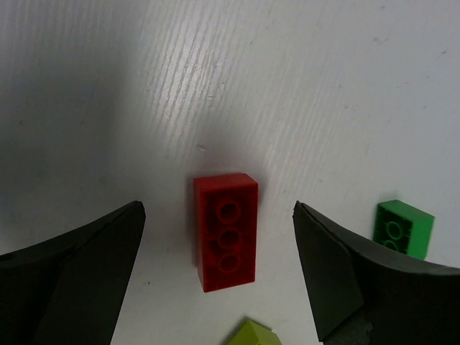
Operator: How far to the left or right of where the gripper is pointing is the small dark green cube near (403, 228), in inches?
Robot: The horizontal offset in the image from the tool tip to the small dark green cube near (403, 228) is 5.1 inches to the right.
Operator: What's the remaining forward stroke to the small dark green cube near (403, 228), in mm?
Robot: In the gripper's forward direction, the gap from the tips to the small dark green cube near (403, 228) measures 16 millimetres.
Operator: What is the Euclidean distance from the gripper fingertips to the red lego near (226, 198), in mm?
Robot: The Euclidean distance from the gripper fingertips to the red lego near (226, 198) is 8 millimetres.
